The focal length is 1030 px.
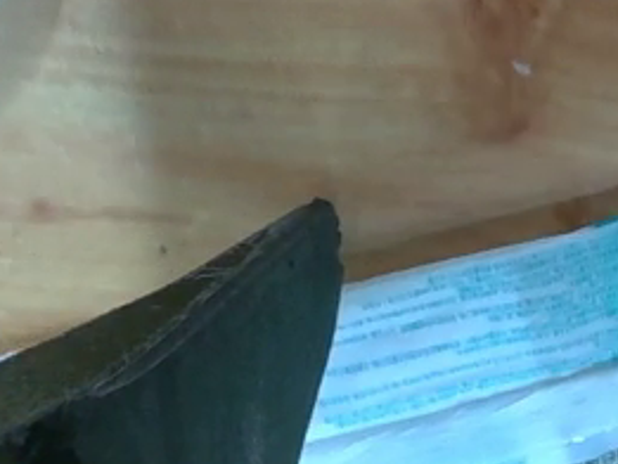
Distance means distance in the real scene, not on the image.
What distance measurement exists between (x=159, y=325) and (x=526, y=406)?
86 millimetres

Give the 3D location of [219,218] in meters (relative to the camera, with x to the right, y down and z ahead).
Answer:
(-0.012, -0.002, 0.158)

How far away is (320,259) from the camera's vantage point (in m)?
0.146

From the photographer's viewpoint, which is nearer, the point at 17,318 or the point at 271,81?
the point at 271,81

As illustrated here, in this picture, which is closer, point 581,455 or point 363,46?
point 363,46

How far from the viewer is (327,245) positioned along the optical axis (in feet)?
0.493

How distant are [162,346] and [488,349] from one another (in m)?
0.079

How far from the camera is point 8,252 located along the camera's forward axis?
16.2 cm

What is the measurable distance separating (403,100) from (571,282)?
0.135 ft

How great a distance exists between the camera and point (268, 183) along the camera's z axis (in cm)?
15.5

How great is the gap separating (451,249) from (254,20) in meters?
0.046

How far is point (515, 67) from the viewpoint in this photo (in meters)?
0.144

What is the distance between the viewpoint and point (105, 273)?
0.534 ft

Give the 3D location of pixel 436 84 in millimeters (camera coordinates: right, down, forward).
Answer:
(18, -21, 146)

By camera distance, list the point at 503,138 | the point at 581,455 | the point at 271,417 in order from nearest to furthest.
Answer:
1. the point at 271,417
2. the point at 503,138
3. the point at 581,455

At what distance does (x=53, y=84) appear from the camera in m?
0.148

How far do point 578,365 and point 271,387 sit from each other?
0.064m

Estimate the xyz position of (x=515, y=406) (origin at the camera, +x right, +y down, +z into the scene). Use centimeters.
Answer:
(3.4, 2.9, 17.2)

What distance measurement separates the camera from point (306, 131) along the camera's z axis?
151 millimetres

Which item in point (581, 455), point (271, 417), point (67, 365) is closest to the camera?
point (67, 365)

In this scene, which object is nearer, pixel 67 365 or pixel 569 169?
pixel 67 365

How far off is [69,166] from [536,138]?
2.56 inches

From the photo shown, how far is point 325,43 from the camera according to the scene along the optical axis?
0.472ft
